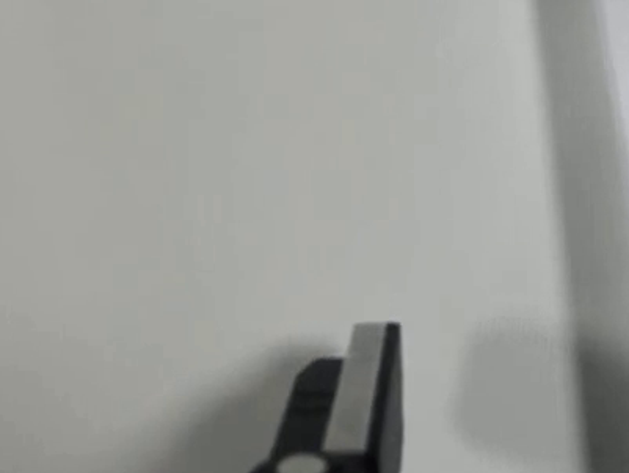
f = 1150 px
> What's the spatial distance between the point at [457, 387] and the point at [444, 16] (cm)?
I get 5.9 centimetres.
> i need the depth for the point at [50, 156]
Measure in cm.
That's 18.6 centimetres.
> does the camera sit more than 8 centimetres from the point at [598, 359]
yes
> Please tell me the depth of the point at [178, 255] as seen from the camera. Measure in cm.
Around 18.7 centimetres.
